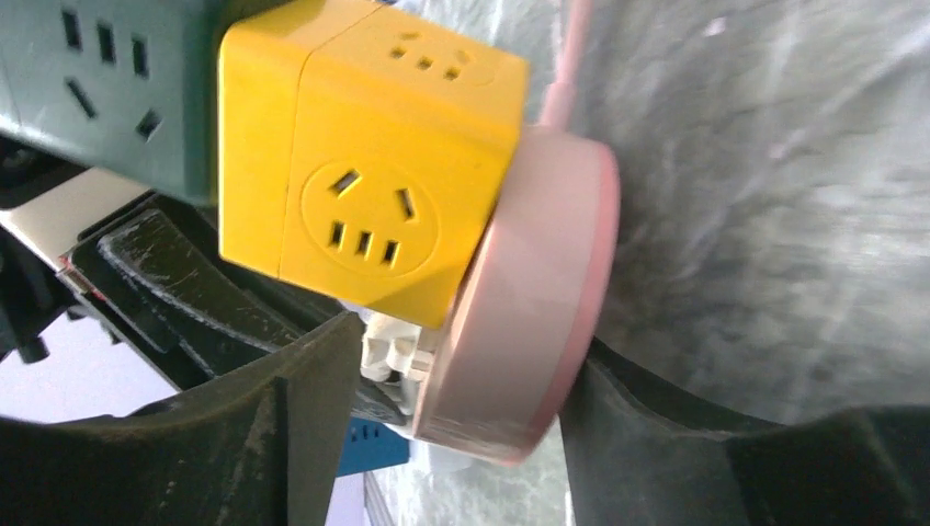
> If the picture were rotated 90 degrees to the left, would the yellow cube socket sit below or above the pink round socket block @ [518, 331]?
below
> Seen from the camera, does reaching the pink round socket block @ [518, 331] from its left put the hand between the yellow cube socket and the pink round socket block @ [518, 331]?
yes
